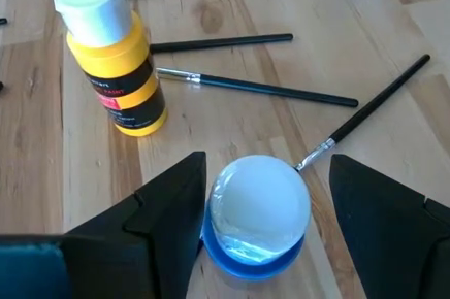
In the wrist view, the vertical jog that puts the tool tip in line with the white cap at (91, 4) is 52 mm up.
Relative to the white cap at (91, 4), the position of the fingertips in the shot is lower.
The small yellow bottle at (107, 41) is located 85 mm from the end effector's fingertips.
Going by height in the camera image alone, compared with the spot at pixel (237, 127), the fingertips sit lower.
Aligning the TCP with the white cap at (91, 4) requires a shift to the left.
